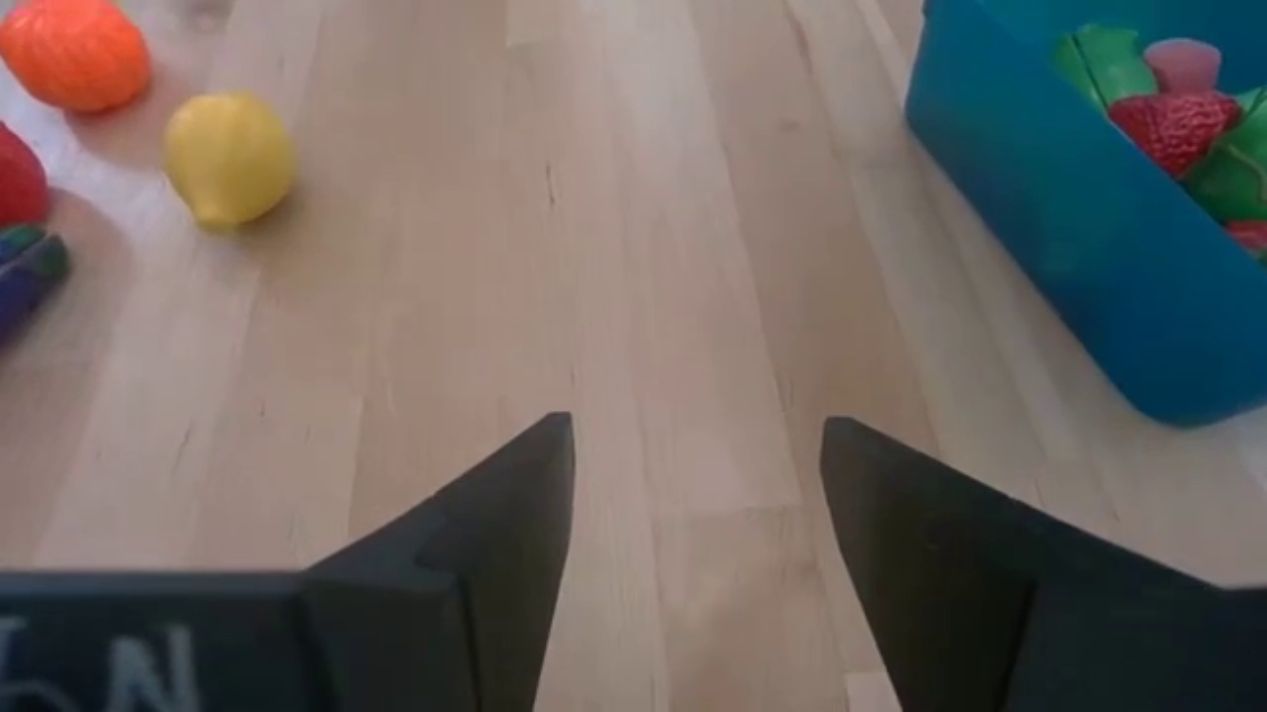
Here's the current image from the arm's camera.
will need to grip the plain yellow lemon, how wide is it
Reply in plain English. -> Around 1.7 in across.
Estimate how far the blue tupperware at <1151, 283> lies from the strawberry at <1172, 125> in the physical scene. Reply in plain English. -> 2.5 in
closer one? the blue tupperware / the plain yellow lemon
Reply in plain English. -> Going with the blue tupperware.
